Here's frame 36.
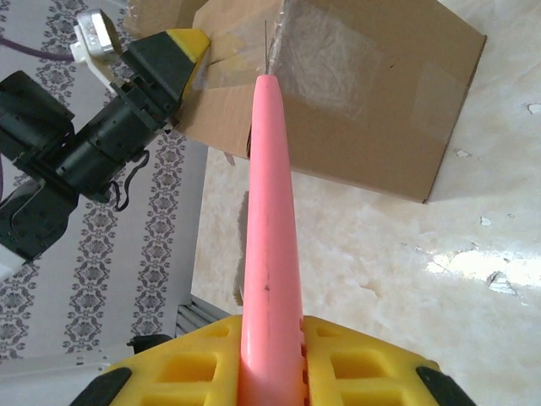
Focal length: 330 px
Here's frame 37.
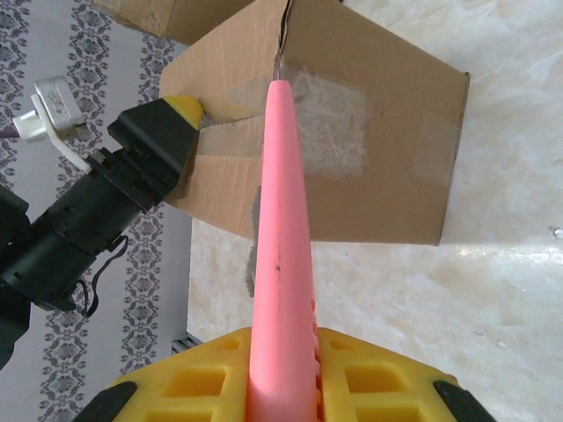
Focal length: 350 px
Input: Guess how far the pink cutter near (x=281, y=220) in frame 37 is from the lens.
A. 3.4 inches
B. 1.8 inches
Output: A
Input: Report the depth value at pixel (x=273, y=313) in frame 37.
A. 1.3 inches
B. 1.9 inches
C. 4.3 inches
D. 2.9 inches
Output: D
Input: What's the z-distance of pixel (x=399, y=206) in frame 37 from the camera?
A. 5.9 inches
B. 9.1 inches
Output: B
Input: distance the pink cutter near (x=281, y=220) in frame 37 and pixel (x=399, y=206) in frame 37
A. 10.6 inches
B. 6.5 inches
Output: B
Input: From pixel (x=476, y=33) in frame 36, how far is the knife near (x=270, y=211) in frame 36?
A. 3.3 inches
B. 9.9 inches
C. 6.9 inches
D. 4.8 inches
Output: B
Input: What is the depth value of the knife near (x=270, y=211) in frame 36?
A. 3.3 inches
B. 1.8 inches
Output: A
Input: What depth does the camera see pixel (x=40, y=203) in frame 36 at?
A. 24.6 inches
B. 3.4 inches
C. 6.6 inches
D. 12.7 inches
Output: D
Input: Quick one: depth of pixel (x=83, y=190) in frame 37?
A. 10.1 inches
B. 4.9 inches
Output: A
